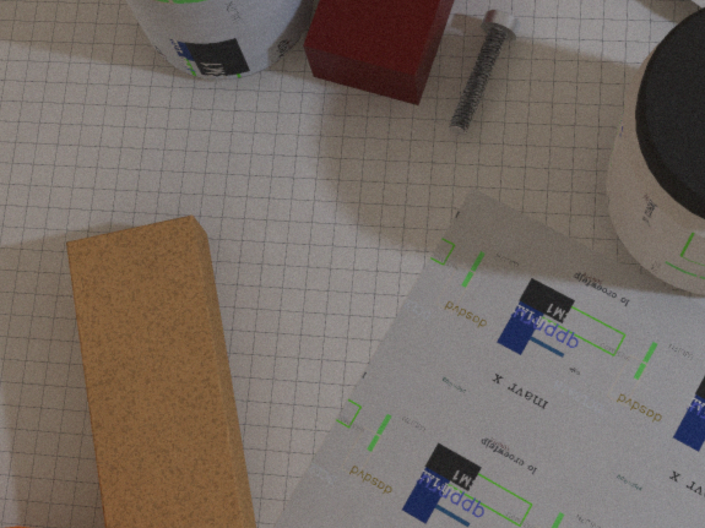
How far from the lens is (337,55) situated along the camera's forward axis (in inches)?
20.86

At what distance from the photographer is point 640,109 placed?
1.465ft

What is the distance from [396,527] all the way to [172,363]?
4.10 inches

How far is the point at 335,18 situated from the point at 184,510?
19.7cm

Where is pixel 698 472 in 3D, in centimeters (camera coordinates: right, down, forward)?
(12.7, 7.7, 50.9)

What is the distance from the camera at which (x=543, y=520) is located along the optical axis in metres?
0.51

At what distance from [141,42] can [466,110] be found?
14.2 cm

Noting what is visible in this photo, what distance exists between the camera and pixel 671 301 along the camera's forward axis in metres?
0.53

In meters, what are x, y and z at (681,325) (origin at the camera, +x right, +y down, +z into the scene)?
(0.124, 0.023, 0.523)

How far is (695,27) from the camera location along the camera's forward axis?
0.45 m

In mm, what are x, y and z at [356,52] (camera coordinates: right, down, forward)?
(1, -82, 529)

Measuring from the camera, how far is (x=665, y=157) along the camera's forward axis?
0.44 meters

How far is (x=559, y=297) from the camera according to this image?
530 millimetres

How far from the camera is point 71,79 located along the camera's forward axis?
0.57m

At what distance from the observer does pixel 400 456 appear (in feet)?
1.71
